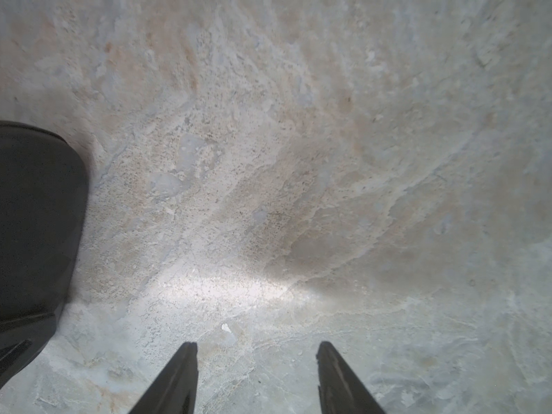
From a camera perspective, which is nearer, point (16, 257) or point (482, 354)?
point (16, 257)

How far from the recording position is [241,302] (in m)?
0.144

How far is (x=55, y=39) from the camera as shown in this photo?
0.430 feet

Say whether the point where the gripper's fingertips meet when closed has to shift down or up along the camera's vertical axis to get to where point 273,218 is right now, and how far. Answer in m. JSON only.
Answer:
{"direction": "up", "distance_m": 0.047}

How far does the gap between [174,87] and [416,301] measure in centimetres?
17.4

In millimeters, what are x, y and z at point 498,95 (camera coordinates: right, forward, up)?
(100, 115, 47)

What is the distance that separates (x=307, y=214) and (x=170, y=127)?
0.092 metres

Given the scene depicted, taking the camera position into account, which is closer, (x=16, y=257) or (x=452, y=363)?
(x=16, y=257)

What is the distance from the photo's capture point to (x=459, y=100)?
117 mm

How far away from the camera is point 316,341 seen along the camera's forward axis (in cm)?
14.3

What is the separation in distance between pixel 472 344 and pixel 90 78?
260 millimetres

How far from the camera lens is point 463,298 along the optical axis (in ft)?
0.428

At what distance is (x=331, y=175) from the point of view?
0.417 feet

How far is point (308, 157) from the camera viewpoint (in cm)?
12.7

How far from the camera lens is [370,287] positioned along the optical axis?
13.4 centimetres

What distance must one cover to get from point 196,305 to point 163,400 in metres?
0.091

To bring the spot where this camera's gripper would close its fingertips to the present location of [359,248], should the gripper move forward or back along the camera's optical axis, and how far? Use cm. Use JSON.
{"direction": "forward", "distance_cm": 3.9}

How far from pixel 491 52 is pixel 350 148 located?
0.068 meters

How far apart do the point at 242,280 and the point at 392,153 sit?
106 millimetres

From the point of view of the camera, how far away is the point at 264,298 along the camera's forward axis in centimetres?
14.2

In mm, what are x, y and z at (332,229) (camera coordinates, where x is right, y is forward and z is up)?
(30, 132, -12)

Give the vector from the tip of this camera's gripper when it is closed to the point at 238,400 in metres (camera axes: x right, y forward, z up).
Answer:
(-0.019, 0.062, -0.071)

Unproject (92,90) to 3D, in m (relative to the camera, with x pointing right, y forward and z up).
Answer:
(-0.111, 0.133, 0.066)

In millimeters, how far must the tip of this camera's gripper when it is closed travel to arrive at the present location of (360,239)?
75
